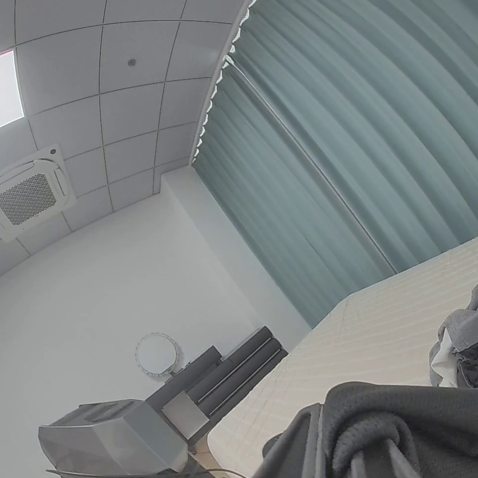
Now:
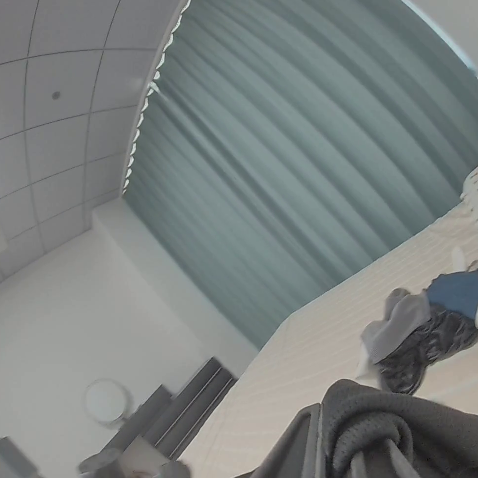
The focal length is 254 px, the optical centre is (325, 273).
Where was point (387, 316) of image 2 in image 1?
[474, 306]
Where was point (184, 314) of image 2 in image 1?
[242, 283]
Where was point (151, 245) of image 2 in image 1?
[217, 214]
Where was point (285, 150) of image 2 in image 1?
[362, 130]
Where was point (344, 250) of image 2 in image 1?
[411, 237]
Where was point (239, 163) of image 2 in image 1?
[313, 140]
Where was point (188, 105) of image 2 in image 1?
[265, 79]
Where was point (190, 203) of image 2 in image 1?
[260, 175]
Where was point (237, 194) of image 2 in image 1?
[308, 170]
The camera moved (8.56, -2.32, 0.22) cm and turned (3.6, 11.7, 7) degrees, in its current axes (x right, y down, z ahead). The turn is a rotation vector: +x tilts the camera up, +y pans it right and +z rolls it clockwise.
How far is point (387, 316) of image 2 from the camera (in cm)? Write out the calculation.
In image 1: (474, 306)
Lens distortion: too large to triangulate
Depth ≈ 54.6 cm
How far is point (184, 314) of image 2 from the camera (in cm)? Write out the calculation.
In image 1: (242, 283)
Lens distortion: too large to triangulate
Depth ≈ 277.6 cm
